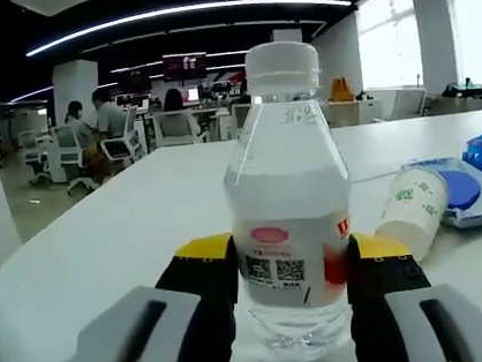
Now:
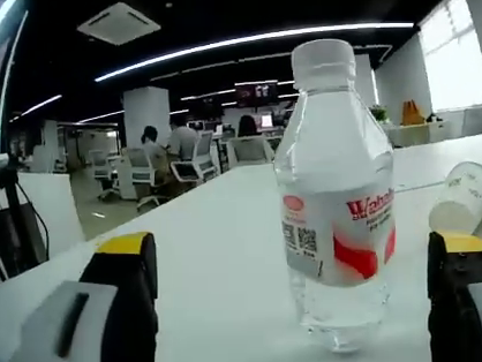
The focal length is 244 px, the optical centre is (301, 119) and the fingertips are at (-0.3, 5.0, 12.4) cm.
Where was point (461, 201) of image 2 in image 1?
[415, 220]
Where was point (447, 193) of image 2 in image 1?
[397, 208]
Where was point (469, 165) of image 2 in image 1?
[420, 172]
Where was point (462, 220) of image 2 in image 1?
[414, 242]
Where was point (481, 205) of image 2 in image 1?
[435, 222]
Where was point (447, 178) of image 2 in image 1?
[394, 184]
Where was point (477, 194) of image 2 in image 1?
[432, 209]
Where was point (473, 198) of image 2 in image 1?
[427, 215]
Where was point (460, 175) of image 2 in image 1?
[411, 185]
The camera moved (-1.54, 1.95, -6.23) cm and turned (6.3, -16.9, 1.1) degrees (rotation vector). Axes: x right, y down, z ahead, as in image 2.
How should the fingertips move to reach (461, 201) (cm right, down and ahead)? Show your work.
Match in image 1: (415, 220)
Lens distortion: significant, but it mostly cancels in the depth
Corrected for the turn = (415, 220) rotated by (-6.3, 16.9, -1.1) degrees = (535, 278)
Shift in y = 278 − 201 = 77 px
Pixels from centre = 278 − 119 = 159 px
Depth = (focal length × move down − pixels from centre × move ahead) / shift = (244 × 1.95 − 159 × (-6.23)) / 77 = (475.8 − (-990.57)) / 77 = 1466.37 / 77 = 19.0 cm
Right of the camera ≈ 15.6 cm
Down from the camera ≈ 8.0 cm
From the fingertips = (right, down, depth) − fingertips = (15.6, 8.0, 19.0) − (-0.3, 5.0, 12.4) = (15.9, 3.0, 6.6) cm
Between the fingers? no
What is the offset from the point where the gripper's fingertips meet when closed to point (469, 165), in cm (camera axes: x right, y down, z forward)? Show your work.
Match in image 1: (420, 172)
Lens distortion: too large to triangulate
Depth ≈ 24.2 cm
Right of the camera ≈ 20.6 cm
Down from the camera ≈ 5.6 cm
From the fingertips = (right, down, depth) − fingertips = (20.6, 5.6, 24.2) − (-0.3, 5.0, 12.4) = (20.9, 0.6, 11.8) cm
Between the fingers? no
